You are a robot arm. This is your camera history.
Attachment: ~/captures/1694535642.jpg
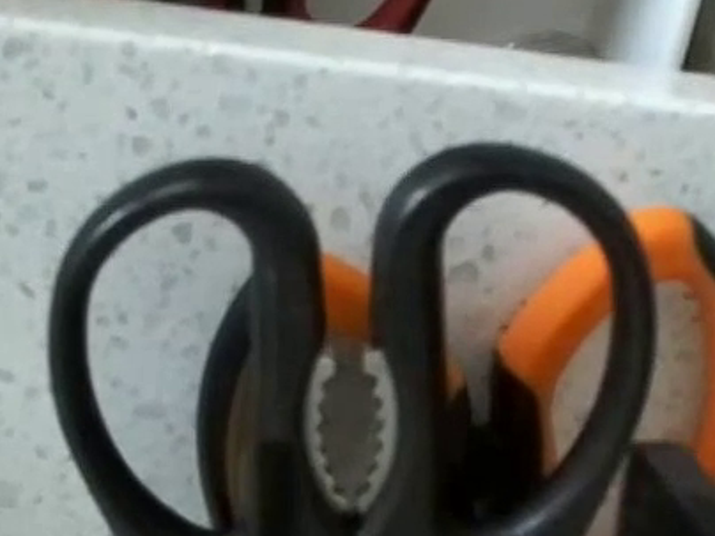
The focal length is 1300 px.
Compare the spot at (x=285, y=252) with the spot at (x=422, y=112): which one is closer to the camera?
The spot at (x=285, y=252).
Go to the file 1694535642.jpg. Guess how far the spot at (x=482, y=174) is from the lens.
6.9 in.
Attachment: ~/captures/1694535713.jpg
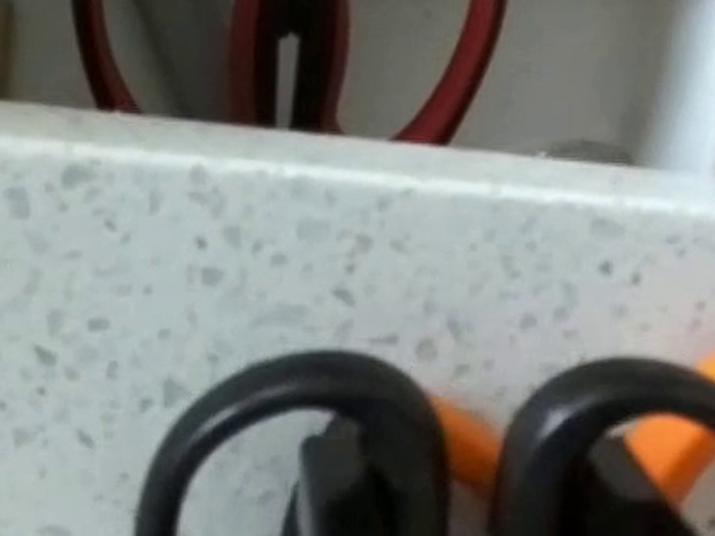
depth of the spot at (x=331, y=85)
11.2 in.
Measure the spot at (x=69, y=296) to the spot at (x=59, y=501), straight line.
1.2 in.
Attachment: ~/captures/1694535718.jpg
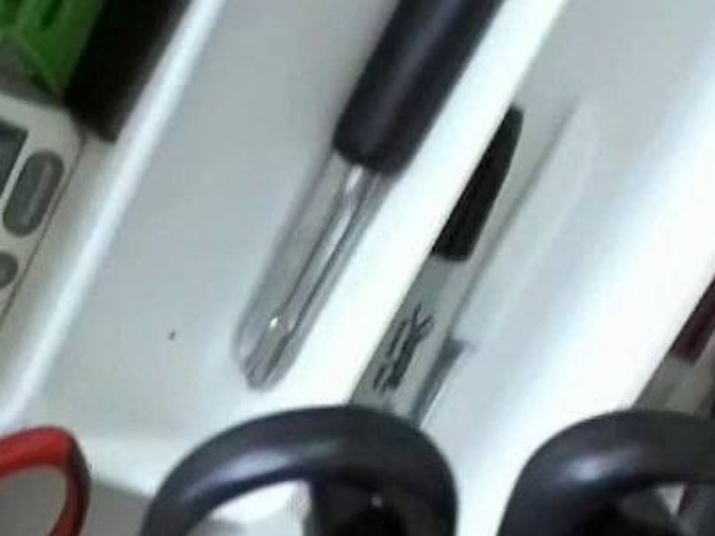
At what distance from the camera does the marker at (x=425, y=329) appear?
17.6 in.
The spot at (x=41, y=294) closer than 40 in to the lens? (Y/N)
Y.
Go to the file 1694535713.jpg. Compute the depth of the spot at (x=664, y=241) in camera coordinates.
7.5 in.
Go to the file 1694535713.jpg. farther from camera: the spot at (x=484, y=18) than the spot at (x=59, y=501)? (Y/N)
Y.
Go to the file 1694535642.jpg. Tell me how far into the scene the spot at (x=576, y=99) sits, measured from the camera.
8.1 in.
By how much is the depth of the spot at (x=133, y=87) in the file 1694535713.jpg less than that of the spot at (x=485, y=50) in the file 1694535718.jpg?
4.3 in.
